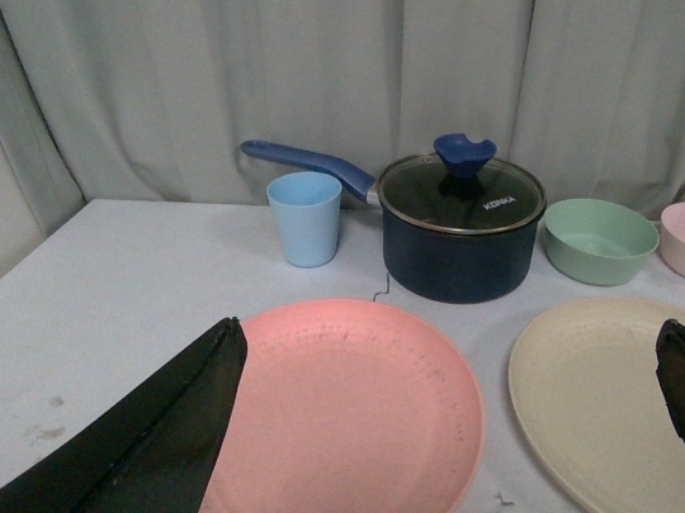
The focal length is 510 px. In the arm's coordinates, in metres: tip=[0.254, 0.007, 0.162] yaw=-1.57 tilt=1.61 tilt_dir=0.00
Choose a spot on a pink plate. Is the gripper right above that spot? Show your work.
Pink plate: at (344, 405)
Where the gripper would land: below the picture
Offset right in the picture ≈ -0.038 m
Offset up in the picture ≈ 0.198 m
Picture right, in the arm's axes = (cos(yaw), sin(yaw)) = (cos(-1.57), sin(-1.57)) = (0.001, -1.000)
Picture up, in the arm's axes = (-sin(yaw), cos(yaw)) = (1.000, 0.001)
Move = offset right * picture right + offset up * picture up = -0.038 * (0.001, -1.000) + 0.198 * (1.000, 0.001) = (0.198, 0.038) m
Goal = tip + move = (0.254, 0.007) + (0.198, 0.038) = (0.452, 0.045) m
Length of the move = sqrt(0.198^2 + 0.038^2) = 0.202 m
Lined up (within 0.02 m)? 0.202 >= 0.02, so no
